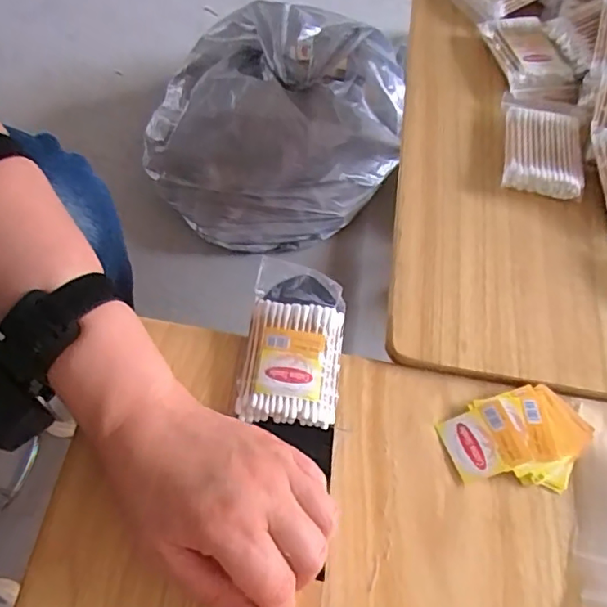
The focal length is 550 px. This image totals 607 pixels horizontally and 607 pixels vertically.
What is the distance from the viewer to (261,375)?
335 millimetres

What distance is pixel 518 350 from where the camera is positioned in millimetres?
364

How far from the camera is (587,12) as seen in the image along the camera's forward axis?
485mm

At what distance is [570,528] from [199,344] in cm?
24.6

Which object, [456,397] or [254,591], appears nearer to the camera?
[254,591]

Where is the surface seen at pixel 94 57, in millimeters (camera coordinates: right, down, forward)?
(-497, -585, 1262)

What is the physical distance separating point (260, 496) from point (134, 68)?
117.4cm

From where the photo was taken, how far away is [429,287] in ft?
1.252

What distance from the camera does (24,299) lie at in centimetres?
28.3

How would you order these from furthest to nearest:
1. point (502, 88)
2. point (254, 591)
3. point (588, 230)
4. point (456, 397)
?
point (502, 88)
point (588, 230)
point (456, 397)
point (254, 591)

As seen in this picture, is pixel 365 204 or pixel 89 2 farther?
pixel 89 2

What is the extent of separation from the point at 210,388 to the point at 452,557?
0.167 meters

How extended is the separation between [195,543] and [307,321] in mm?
150

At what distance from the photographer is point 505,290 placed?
384mm

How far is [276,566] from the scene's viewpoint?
0.252 meters

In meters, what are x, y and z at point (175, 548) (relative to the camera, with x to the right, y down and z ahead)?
(-0.061, 0.117, 0.259)

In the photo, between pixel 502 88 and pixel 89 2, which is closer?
pixel 502 88

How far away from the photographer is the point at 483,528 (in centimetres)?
31.9

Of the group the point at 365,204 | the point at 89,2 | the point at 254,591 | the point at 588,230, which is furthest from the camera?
the point at 89,2

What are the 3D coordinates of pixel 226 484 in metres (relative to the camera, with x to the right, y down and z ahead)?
(-0.036, 0.084, 0.255)

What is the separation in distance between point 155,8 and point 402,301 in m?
1.267

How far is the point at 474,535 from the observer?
0.316 m

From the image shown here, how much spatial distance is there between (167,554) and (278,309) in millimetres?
156
